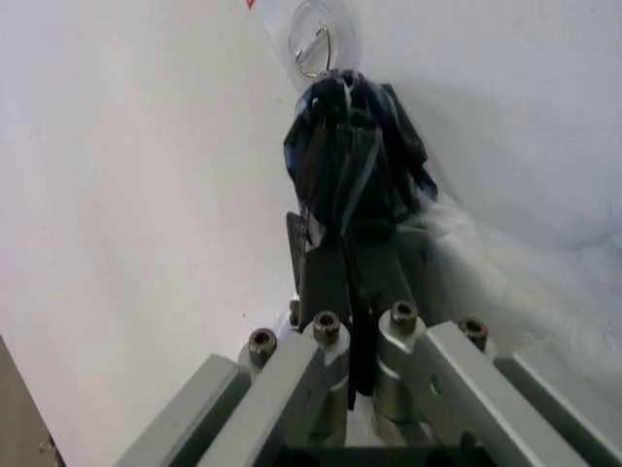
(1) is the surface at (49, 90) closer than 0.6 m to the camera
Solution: Yes
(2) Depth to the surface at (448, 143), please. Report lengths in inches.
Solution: 5.6 in
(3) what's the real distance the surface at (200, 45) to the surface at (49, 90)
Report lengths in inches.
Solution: 8.0 in
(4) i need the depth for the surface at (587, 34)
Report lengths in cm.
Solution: 11.2 cm
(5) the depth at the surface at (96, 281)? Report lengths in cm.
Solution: 35.2 cm
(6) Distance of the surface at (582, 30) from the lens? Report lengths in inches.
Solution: 4.4 in
